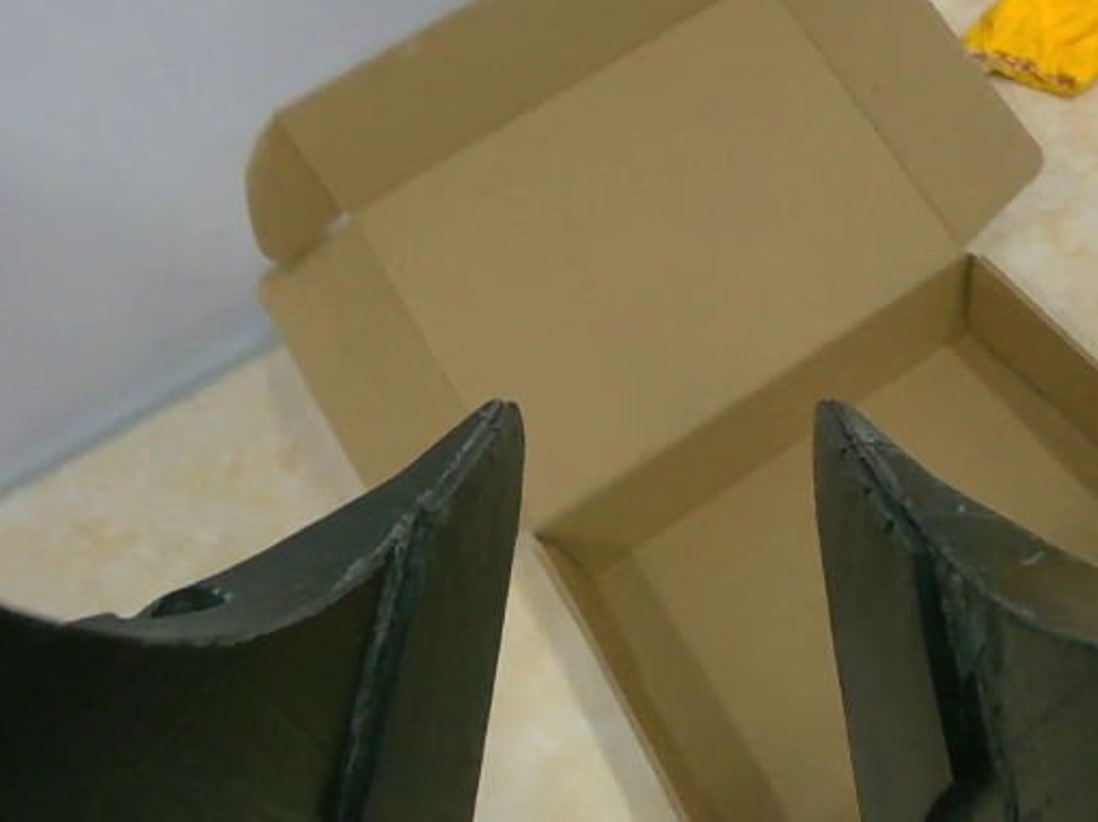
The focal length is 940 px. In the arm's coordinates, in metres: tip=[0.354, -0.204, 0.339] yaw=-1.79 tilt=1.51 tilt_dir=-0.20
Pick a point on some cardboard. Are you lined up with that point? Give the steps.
Cardboard: at (671, 169)
Spot straight below the gripper: (837, 784)
Error right in the picture ≈ -0.043 m
Error up in the picture ≈ 0.256 m
Picture right, in the arm's axes = (cos(yaw), sin(yaw)) = (cos(-1.79), sin(-1.79)) = (-0.217, -0.976)
Picture up, in the arm's axes = (-sin(yaw), cos(yaw)) = (0.976, -0.217)
Move = error right × picture right + error up × picture up = -0.043 × (-0.217, -0.976) + 0.256 × (0.976, -0.217) = (0.259, -0.014) m
Target = tip + move = (0.354, -0.204) + (0.259, -0.014) = (0.613, -0.218) m
Distance to move = √(0.259² + (-0.014)²) = 0.259 m
Lined up (within 0.02 m)? 0.259 ≥ 0.02, so no
